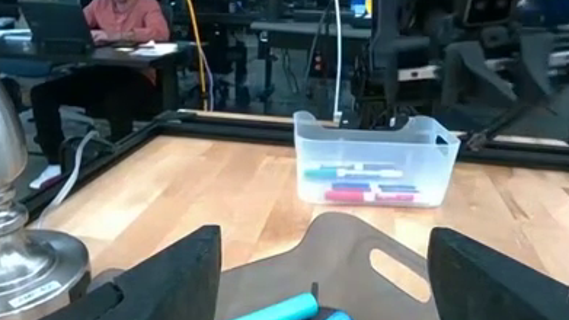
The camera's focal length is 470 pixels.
point (x=512, y=186) depth from viewpoint (cm) = 63
range point (x=15, y=266) to point (x=482, y=92) (cm) = 41
nearest to cam (point (x=99, y=2)|point (x=399, y=314)) = point (x=399, y=314)
depth at point (x=482, y=92) (cm) = 42
range to point (x=226, y=50) (cm) = 343
farther object (point (x=534, y=90) | point (x=15, y=266)) = point (x=534, y=90)
measured distance point (x=399, y=314) to point (x=226, y=50) (cm) = 327
